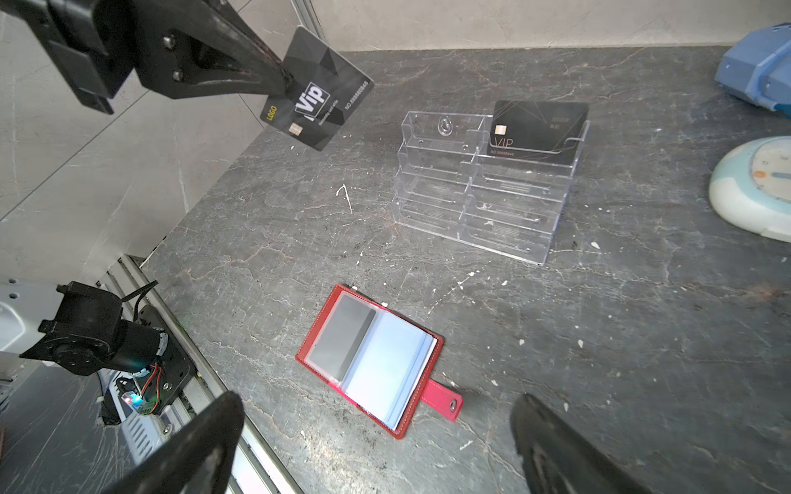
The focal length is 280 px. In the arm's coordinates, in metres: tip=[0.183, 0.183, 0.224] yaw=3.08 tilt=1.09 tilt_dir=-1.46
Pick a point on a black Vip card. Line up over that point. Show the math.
Black Vip card: pixel (331, 86)
Going straight down, the gripper lands at: (448, 430)
Gap right in the picture: about -0.026 m
Gap up in the picture: about 0.180 m
Picture right, in the arm's axes = (cos(yaw), sin(yaw)) = (cos(3.08), sin(3.08)) = (-0.998, 0.062)
Picture up, in the arm's axes = (-sin(yaw), cos(yaw)) = (-0.062, -0.998)
Move = gap right * picture right + gap up * picture up = -0.026 * (-0.998, 0.062) + 0.180 * (-0.062, -0.998) = (0.015, -0.181) m
New position = tip + move = (0.183, 0.183) + (0.015, -0.181) = (0.198, 0.002) m
Length of the move = sqrt(0.015^2 + (-0.181)^2) = 0.182 m
Lined up before moving (within 0.02 m)? 0.182 >= 0.02, so no
